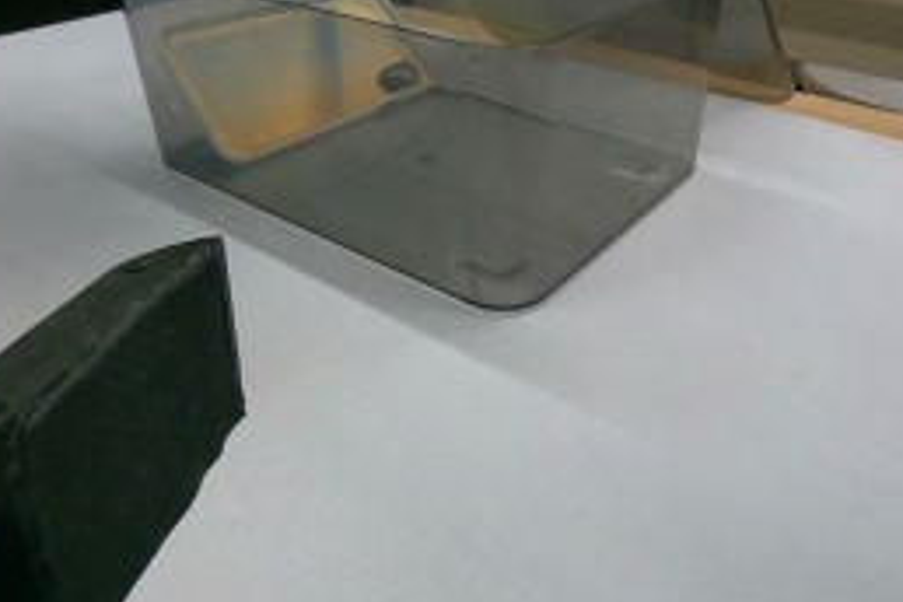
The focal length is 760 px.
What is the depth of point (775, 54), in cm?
41.7
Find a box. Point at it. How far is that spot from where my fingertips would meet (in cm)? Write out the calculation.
Where the fingertips would meet: pixel (583, 260), depth ≈ 11.2 cm
Box: pixel (449, 96), depth ≈ 23.8 cm
Forward = object depth − fingertip depth = 23.8 − 11.2 = 12.6 cm
Right of the fingertips ≈ -3.2 cm
Down from the fingertips ≈ -4.4 cm
Straight-line distance = √(forward² + right² + down²) = √(12.6² + (-3.2)² + (-4.4)²) = 13.7 cm
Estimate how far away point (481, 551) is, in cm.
18.8
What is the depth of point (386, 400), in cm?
23.4
